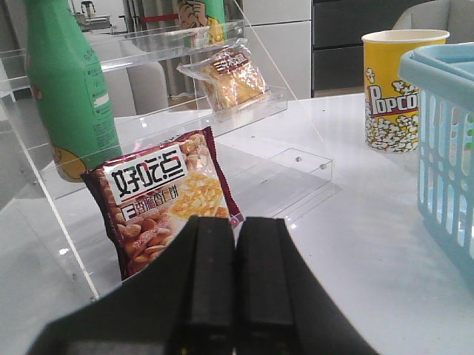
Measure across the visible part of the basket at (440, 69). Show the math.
Physical size ~ 20.2 cm
Edges: (436, 45), (436, 239)
Size in pixels = 239 - 45 = 194 px
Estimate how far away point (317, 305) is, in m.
0.08
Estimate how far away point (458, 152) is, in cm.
30.8
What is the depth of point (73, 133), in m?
0.34
